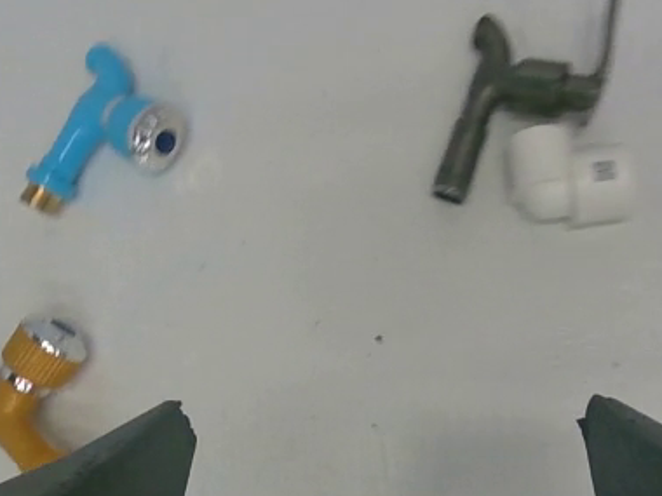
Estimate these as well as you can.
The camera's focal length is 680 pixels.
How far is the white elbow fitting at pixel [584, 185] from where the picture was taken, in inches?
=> 13.0 inches
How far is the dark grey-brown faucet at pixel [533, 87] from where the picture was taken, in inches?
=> 13.9 inches
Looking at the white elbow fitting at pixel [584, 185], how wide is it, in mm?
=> 42 millimeters
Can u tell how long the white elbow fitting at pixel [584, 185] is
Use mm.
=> 61 millimeters
